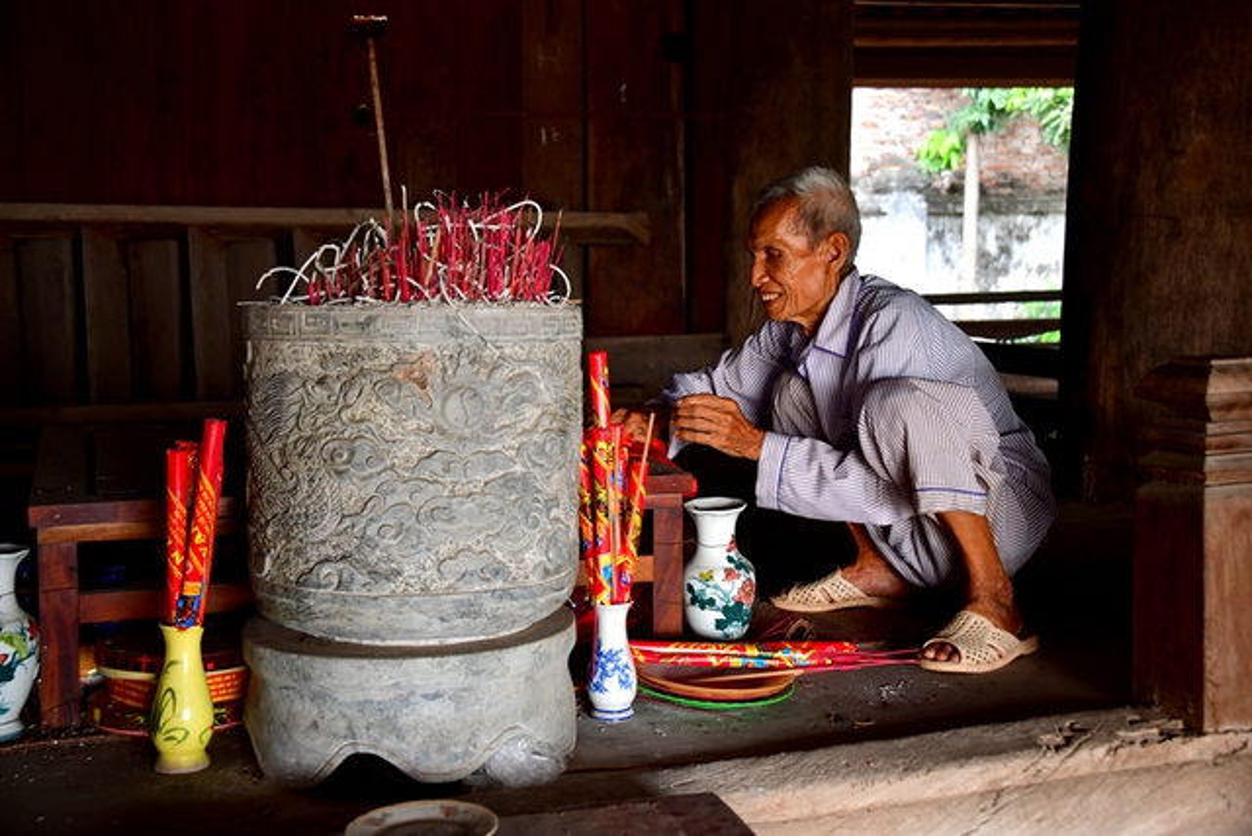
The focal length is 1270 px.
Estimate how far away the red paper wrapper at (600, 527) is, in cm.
247.1
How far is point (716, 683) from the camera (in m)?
2.539
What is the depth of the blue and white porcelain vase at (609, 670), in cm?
240.0
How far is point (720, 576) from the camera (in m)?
2.736
